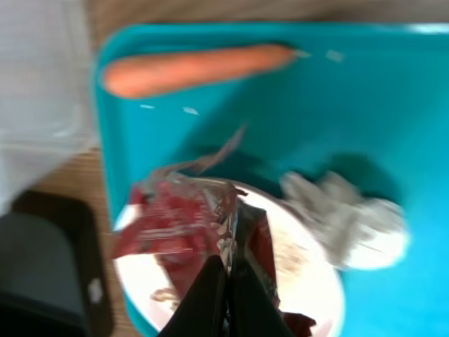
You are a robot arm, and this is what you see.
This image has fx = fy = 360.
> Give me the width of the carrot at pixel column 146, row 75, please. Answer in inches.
0.8 inches.
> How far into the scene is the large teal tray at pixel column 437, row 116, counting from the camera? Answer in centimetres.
20.4 centimetres.
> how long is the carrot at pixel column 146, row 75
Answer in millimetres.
125 millimetres.
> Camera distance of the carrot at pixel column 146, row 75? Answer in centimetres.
23.0 centimetres.
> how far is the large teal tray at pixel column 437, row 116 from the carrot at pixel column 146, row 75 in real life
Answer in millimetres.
178 millimetres.
